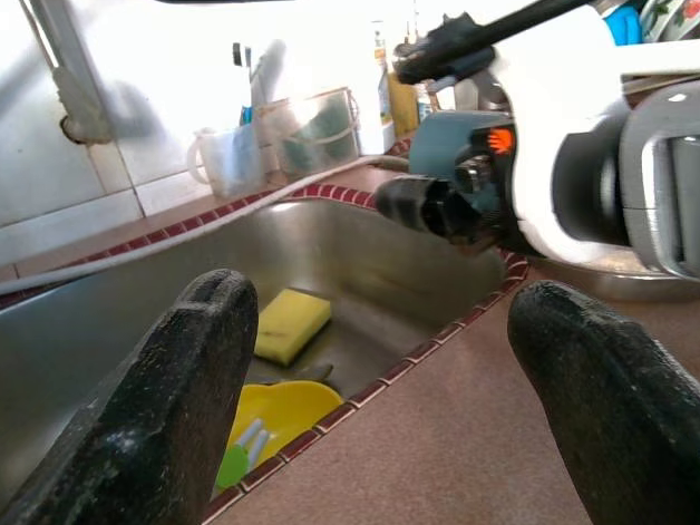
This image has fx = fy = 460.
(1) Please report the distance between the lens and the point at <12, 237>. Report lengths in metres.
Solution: 0.443 m
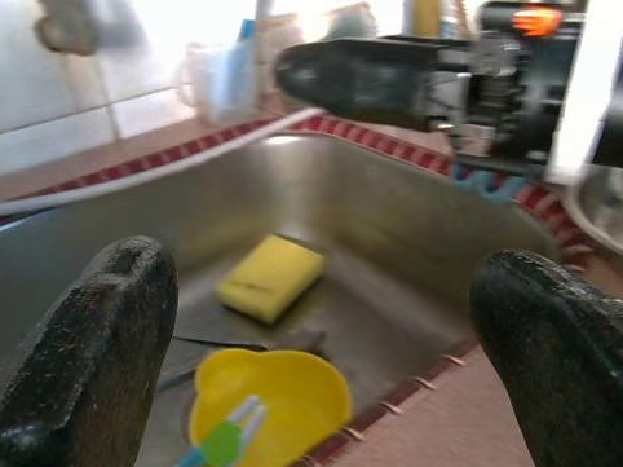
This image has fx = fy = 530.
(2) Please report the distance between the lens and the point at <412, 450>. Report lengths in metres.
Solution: 0.197 m
